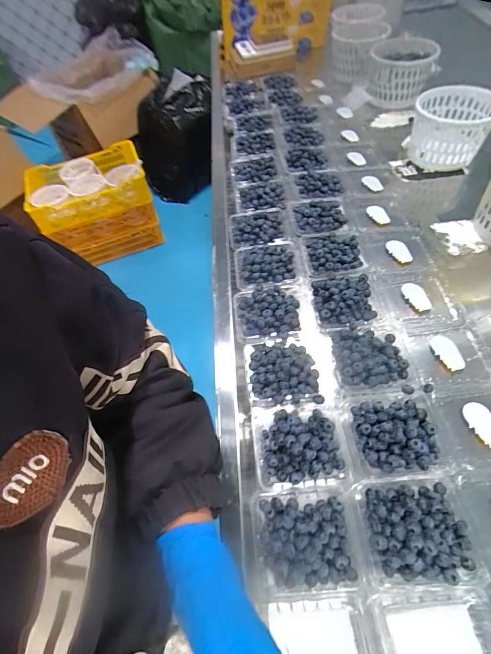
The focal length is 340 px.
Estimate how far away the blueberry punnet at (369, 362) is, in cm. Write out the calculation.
Edge pixels: (334, 361), (407, 361)
Physical size ≈ 11.3 cm
Size in pixels = 407 − 334 = 73 px
Depth = focal length × physical size ÷ size in pixels = 340 × 11.3 ÷ 73 = 52.6 cm
